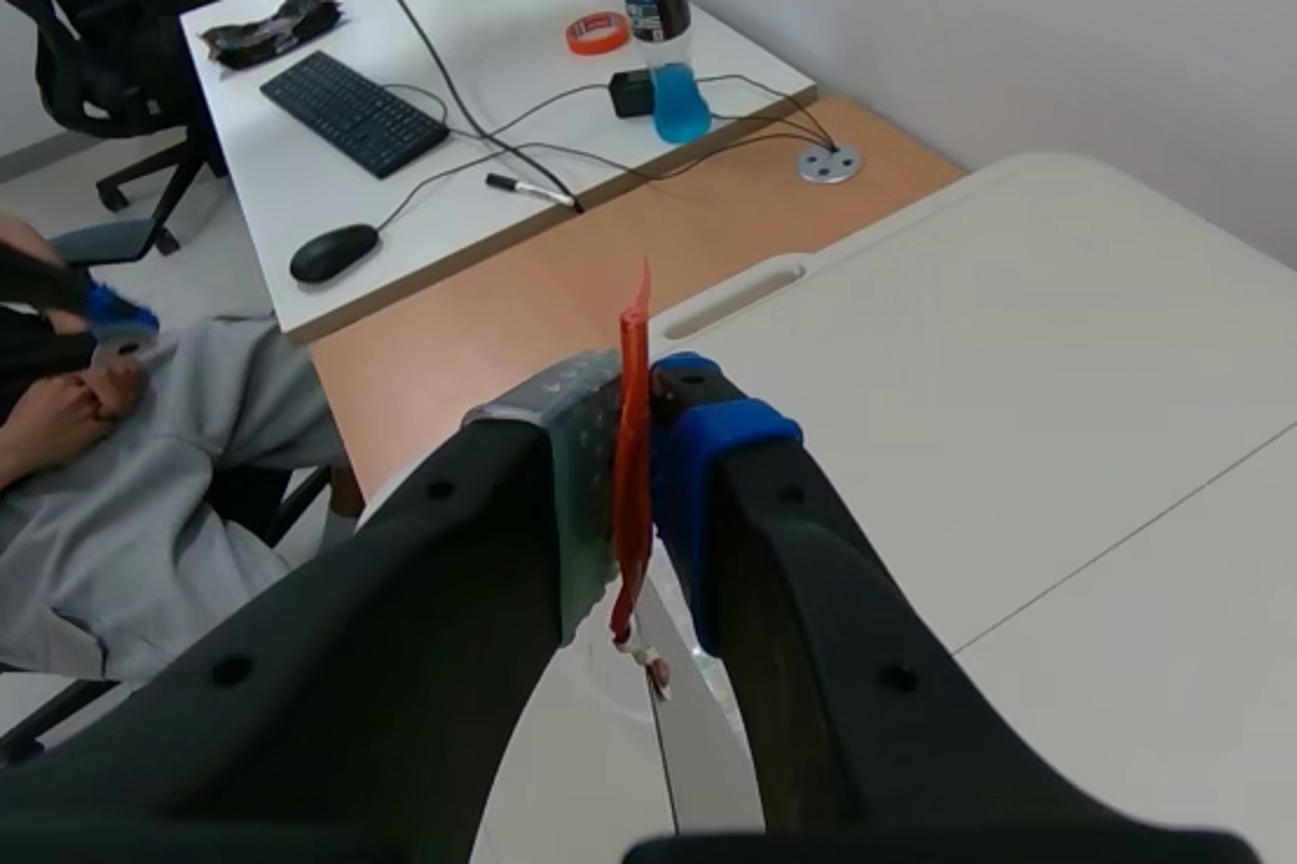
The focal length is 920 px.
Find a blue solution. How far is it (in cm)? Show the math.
Pixel: (684, 115)
Edges: (682, 64), (682, 144)
Apparent size = 144 - 64 = 80 px
Real size ≈ 9.4 cm
Depth = focal length * real size / apparent size = 920 * 9.4 / 80 = 108.1 cm
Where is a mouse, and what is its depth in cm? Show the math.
Pixel: (326, 256)
Edges: (294, 273), (376, 232)
Apparent size = sqrt((376 - 294)^2 + (273 - 232)^2) = 92 px
Real size ≈ 10.1 cm
Depth = focal length * real size / apparent size = 920 * 10.1 / 92 = 101.0 cm
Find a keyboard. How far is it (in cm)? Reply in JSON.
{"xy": [347, 108], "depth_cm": 129.2}
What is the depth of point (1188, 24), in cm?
65.8
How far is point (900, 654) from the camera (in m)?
0.068
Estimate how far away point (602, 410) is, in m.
0.116
